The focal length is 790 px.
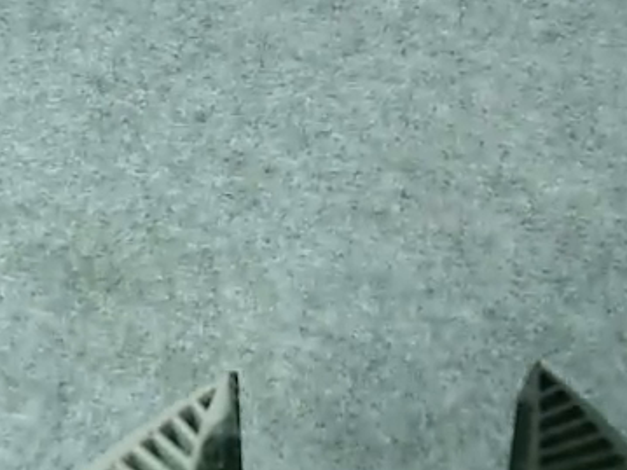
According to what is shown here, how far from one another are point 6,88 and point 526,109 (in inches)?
6.92

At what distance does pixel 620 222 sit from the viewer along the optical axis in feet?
0.815

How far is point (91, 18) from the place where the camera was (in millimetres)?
285

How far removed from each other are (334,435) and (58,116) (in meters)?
0.139

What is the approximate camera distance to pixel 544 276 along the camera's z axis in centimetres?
23.7

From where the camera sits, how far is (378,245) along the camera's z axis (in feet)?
0.789

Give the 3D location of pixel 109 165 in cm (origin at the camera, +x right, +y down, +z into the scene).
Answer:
(-6.5, -2.2, 25.2)

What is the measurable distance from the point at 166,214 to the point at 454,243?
0.089 m

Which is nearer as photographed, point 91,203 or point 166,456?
point 166,456

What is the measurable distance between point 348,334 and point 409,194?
0.053 metres

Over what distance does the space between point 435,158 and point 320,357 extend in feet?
0.264

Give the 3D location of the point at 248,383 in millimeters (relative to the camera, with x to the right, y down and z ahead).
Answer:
(-18, 41, 216)

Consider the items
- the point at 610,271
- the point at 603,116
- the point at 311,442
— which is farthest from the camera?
the point at 603,116

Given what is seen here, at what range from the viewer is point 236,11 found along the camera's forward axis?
0.289 metres

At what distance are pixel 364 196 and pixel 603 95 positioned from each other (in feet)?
0.316

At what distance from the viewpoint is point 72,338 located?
0.221 meters

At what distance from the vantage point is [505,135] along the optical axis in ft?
0.868

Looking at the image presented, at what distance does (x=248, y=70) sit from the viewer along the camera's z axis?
0.902ft

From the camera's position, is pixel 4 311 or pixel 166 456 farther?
pixel 4 311

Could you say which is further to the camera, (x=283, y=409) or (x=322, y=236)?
(x=322, y=236)

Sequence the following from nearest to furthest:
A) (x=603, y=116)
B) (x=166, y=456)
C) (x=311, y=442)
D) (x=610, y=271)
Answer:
(x=166, y=456) < (x=311, y=442) < (x=610, y=271) < (x=603, y=116)

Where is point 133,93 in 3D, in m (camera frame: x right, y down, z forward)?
(-0.060, -0.047, 0.268)

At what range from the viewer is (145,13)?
11.28 inches
